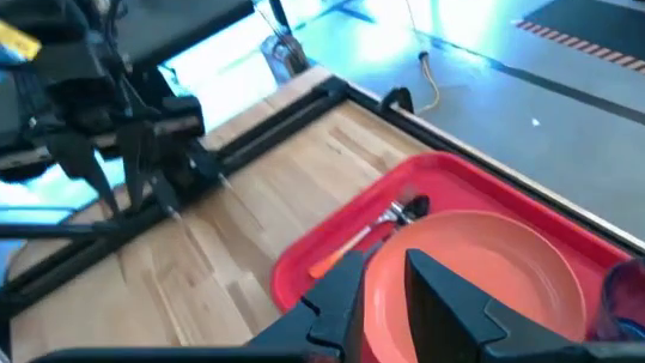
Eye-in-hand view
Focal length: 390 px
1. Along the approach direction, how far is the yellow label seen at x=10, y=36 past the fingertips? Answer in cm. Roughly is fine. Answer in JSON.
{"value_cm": 23}
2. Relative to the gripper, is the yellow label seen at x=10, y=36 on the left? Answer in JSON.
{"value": true}
